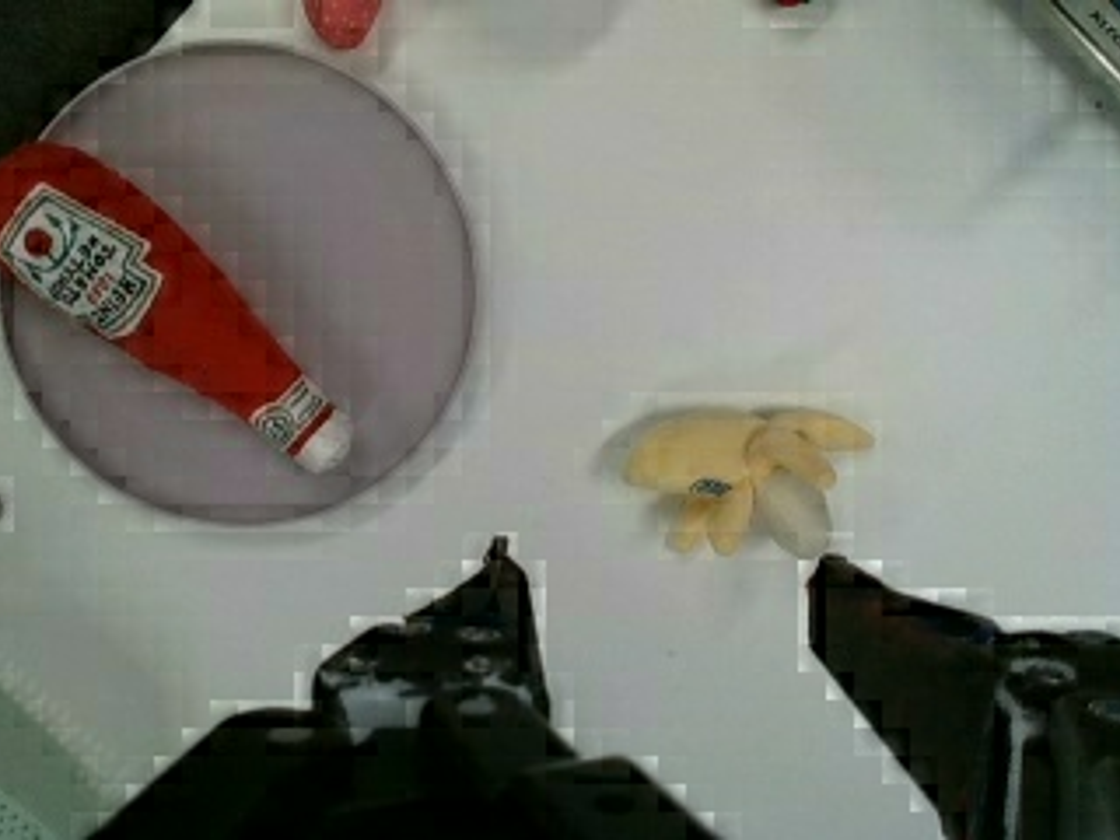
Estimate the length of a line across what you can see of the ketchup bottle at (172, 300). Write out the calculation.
True size ~ 5.8 cm
Edges: (136, 356), (203, 254)
Apparent size = sqrt((203 - 136)**2 + (356 - 254)**2) = 122 px
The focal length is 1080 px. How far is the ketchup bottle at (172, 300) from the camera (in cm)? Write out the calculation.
Depth = focal length * true size / apparent size = 1080 * 5.8 / 122 = 51.3 cm
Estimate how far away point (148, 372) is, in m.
0.568
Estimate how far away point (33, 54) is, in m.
1.328
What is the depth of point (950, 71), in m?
0.600
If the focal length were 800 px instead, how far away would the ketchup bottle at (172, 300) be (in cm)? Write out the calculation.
Depth = focal length * true size / apparent size = 800 * 5.8 / 122 = 38.0 cm
